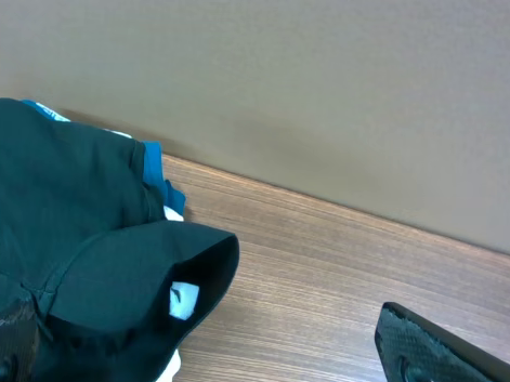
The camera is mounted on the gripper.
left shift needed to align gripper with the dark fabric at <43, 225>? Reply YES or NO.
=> YES
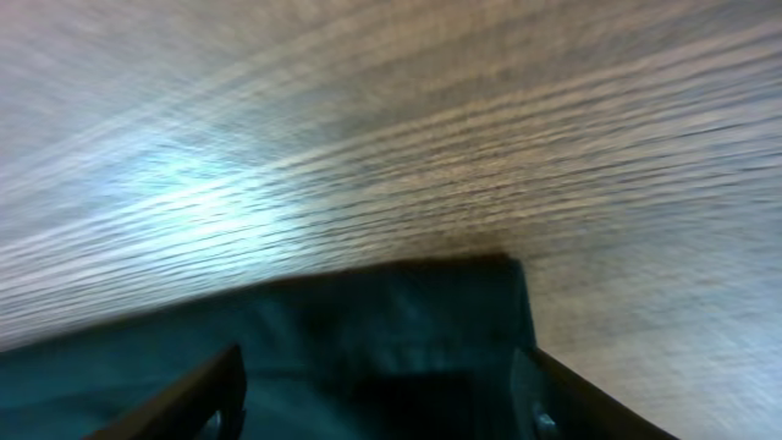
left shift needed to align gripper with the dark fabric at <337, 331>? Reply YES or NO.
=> YES
